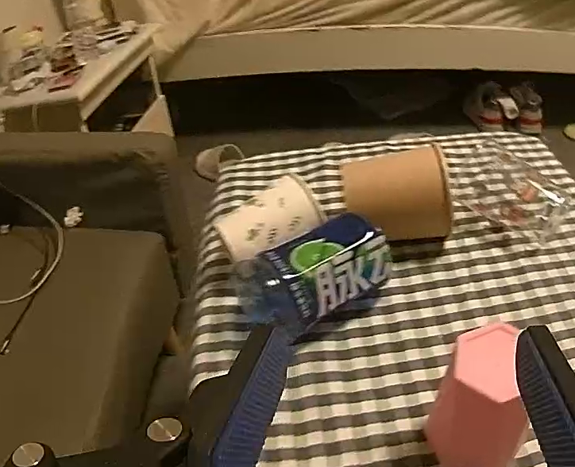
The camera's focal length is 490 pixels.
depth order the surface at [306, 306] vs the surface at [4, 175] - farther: surface at [4, 175]
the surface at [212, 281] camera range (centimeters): 43.4
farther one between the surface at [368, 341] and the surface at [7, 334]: surface at [7, 334]
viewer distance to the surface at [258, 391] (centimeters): 10.0
